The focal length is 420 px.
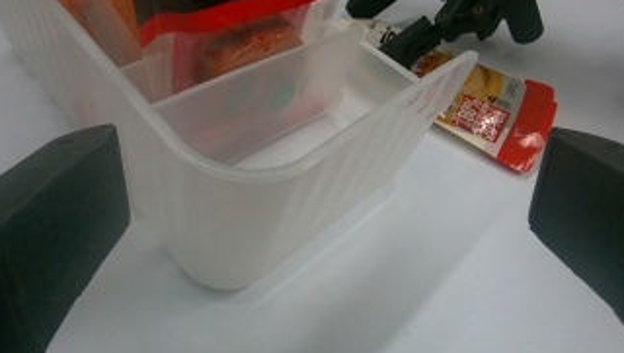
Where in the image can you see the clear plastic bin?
(277, 184)

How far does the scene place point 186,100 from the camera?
15.7cm

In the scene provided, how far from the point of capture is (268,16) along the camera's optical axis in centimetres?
16.9

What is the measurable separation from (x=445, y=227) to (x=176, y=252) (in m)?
0.137

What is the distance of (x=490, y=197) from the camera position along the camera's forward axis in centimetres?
24.6

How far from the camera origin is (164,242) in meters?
0.172

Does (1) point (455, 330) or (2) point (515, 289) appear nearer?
(1) point (455, 330)

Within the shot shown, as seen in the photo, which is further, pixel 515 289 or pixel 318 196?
pixel 515 289

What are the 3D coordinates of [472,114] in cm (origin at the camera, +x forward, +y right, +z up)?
(27.1, 10.3, 4.0)

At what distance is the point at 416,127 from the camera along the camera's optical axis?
0.181 meters

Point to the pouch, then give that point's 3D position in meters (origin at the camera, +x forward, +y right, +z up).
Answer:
[494,110], at (0.271, 0.117, 0.043)

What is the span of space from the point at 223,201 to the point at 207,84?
0.216 feet

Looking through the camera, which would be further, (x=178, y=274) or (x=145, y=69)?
(x=178, y=274)

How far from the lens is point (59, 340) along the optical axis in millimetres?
154

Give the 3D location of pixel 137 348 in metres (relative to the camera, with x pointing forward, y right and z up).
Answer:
(0.158, -0.065, -0.064)

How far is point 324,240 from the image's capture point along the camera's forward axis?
20.5 centimetres

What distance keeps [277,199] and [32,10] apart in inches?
4.90

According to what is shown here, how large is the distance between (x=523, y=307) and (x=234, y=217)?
0.515 ft

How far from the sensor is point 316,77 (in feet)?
0.709
